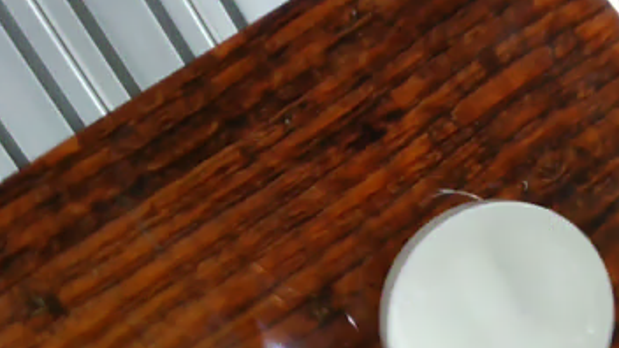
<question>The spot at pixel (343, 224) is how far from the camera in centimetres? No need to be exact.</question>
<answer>about 55cm</answer>
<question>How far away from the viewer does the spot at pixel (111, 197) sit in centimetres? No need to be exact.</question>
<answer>about 52cm</answer>
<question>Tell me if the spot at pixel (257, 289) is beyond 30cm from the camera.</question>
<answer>yes</answer>
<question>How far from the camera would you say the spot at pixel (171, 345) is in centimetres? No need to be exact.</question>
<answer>about 53cm</answer>
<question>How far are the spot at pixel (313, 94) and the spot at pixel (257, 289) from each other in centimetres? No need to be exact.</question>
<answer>about 14cm</answer>
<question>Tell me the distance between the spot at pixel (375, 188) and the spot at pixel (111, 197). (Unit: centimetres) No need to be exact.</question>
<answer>about 17cm</answer>
